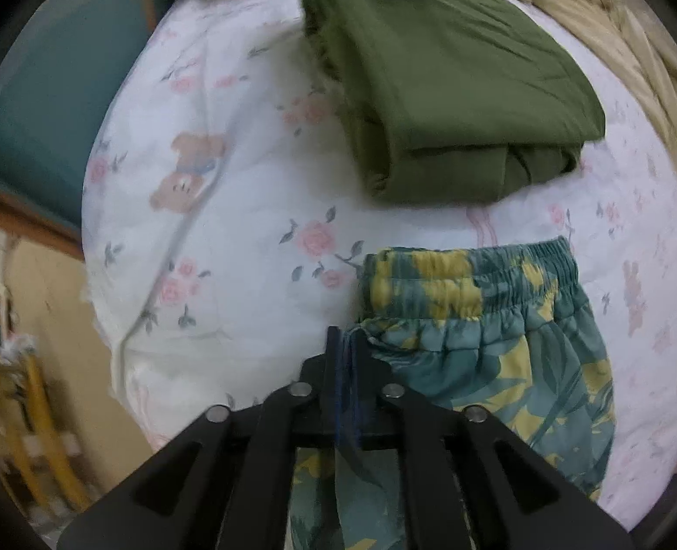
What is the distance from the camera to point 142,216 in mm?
131

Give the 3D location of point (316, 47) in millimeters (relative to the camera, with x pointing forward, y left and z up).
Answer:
(156, 19, 181)

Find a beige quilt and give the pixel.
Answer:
(625,55)

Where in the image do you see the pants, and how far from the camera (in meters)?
(495, 352), 0.104 meters

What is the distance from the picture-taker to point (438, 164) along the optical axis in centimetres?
12.2

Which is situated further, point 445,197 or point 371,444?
point 445,197

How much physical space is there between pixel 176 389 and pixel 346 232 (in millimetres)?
131

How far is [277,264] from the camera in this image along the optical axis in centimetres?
13.9

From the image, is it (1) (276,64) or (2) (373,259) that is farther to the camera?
(1) (276,64)

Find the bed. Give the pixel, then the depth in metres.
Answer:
(220, 251), 0.138 metres

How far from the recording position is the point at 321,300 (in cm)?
13.6

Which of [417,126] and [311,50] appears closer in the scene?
[417,126]

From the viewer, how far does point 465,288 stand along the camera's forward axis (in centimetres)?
10.5

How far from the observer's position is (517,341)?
0.104 metres

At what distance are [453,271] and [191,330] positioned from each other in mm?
136

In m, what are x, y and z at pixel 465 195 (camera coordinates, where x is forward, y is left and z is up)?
(0.140, -0.074, 0.047)

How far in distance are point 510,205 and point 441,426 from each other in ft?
0.493

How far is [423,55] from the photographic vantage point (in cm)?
9.2

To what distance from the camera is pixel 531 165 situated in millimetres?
134

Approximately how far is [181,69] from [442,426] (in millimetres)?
271
